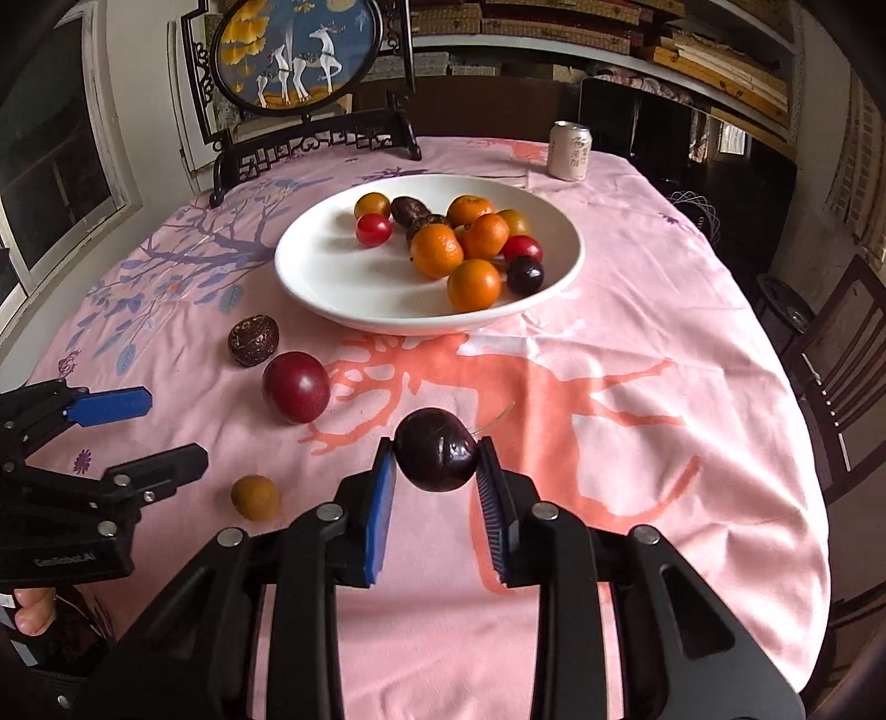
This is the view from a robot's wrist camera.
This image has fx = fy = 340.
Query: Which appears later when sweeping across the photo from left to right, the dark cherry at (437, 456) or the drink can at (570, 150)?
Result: the drink can
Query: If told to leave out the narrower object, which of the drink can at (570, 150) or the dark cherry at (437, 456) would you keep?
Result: the drink can
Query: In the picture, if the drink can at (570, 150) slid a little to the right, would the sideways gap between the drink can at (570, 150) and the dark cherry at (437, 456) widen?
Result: yes
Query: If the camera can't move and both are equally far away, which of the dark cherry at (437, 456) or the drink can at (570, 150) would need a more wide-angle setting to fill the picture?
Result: the drink can
